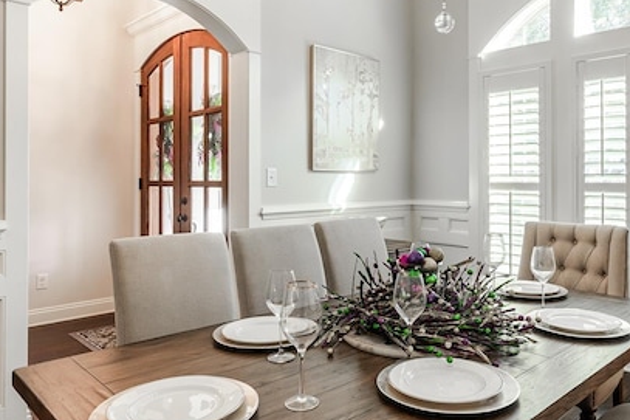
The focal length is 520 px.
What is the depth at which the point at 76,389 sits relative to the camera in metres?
1.25

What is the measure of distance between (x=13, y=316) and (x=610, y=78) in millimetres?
3354

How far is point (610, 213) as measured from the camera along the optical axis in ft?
9.67

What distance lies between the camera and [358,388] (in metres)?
1.22

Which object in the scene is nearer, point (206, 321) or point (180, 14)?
point (206, 321)

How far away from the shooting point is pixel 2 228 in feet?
7.75

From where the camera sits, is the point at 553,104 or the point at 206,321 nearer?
the point at 206,321

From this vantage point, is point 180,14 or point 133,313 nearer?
point 133,313

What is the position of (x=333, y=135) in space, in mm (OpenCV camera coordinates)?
(133, -516, 3528)

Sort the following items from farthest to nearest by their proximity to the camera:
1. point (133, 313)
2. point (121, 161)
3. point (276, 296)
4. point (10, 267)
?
point (121, 161) → point (10, 267) → point (133, 313) → point (276, 296)

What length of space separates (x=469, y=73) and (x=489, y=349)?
8.83 ft

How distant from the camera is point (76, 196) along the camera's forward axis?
4.58 meters

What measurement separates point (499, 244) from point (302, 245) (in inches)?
31.4

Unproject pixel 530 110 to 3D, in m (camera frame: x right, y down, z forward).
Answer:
(1.45, -0.66, 3.31)

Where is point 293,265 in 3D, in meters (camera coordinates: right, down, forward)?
(-0.08, 0.22, 2.13)

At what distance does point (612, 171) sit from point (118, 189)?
4.02 metres

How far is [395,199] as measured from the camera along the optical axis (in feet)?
13.2

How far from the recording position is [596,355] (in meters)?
1.36

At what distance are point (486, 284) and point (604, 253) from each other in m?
0.89

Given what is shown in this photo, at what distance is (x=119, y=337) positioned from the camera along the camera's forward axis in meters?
1.74

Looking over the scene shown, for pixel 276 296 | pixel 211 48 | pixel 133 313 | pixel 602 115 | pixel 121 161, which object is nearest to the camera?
pixel 276 296

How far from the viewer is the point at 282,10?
3226mm

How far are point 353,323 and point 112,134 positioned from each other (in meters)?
3.87
